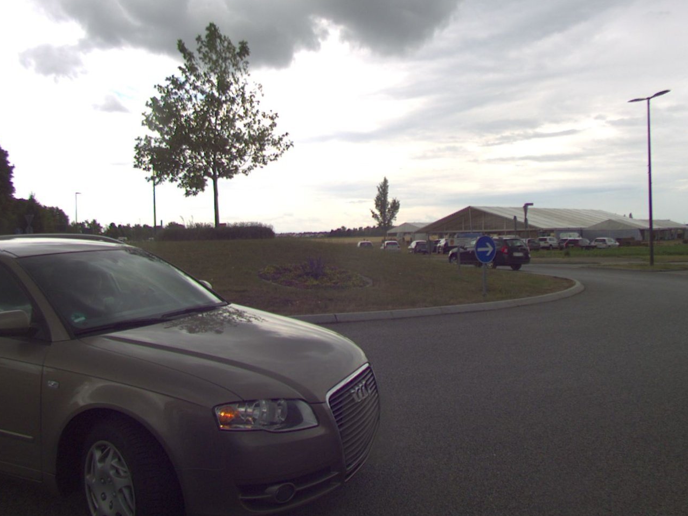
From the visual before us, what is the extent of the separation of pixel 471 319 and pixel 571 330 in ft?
5.01

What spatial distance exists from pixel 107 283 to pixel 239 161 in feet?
54.4

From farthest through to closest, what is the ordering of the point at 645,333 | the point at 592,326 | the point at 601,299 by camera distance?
the point at 601,299 → the point at 592,326 → the point at 645,333

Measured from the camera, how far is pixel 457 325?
27.9 feet

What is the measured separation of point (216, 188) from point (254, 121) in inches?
109

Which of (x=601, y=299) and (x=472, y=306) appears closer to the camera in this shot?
(x=472, y=306)

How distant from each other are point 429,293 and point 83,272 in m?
8.86

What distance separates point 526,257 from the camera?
80.3 ft

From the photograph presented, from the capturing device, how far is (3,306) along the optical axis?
4307 mm

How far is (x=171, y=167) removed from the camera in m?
18.3

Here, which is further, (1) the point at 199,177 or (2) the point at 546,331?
(1) the point at 199,177

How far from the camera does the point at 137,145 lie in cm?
1807

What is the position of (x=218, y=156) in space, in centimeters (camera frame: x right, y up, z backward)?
(-440, 346, -1840)

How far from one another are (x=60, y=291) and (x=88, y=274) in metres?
0.25

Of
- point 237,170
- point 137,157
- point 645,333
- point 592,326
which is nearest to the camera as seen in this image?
point 645,333

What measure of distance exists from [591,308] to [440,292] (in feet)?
9.68

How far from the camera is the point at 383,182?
3915 cm

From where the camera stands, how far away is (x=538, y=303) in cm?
1108

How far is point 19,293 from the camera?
442 cm

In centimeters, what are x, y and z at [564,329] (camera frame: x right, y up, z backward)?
(322, -102, -823)

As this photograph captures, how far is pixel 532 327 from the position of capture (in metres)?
8.40

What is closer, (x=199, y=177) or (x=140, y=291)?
(x=140, y=291)

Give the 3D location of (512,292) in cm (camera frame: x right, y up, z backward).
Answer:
(381, -76, -1258)
